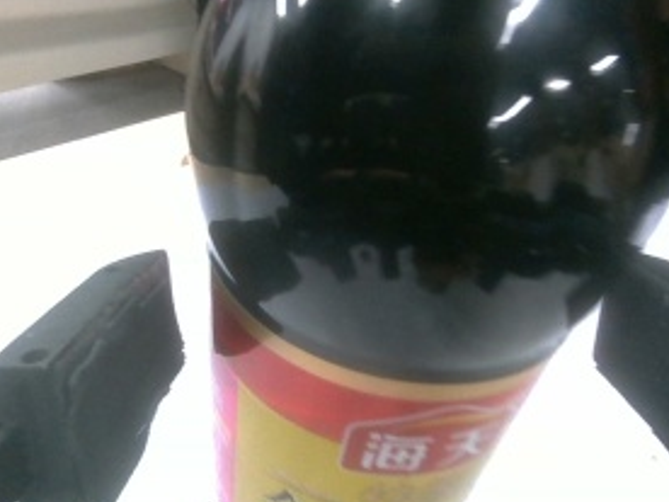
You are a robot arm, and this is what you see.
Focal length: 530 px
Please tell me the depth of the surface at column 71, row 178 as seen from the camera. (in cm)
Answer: 35.0 centimetres
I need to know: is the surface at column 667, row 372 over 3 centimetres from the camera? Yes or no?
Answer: yes
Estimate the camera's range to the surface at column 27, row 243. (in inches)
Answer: 10.4 inches
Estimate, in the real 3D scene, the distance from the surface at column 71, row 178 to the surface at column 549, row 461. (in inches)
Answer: 12.8 inches
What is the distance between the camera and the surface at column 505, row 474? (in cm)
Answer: 20.6 centimetres
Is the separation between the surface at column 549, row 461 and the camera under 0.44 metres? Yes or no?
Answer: yes
